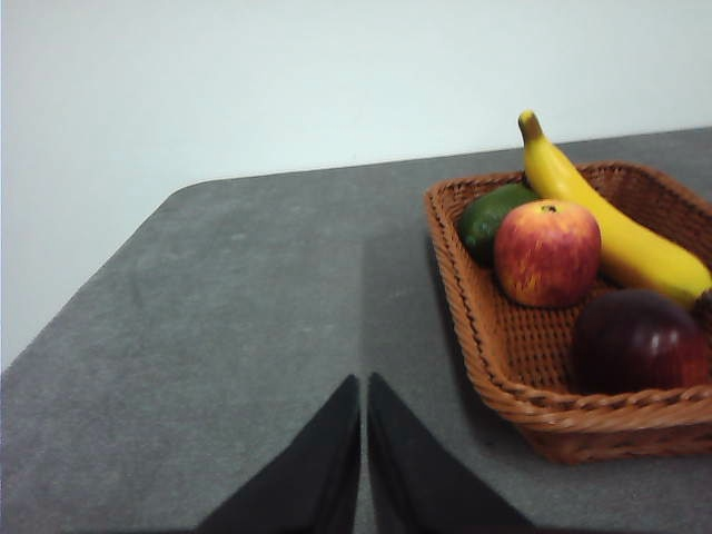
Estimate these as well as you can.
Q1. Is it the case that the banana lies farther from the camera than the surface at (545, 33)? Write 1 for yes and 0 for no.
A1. 0

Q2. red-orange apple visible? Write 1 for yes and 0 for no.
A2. 1

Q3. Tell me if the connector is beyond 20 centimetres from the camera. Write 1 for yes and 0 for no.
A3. no connector in this image

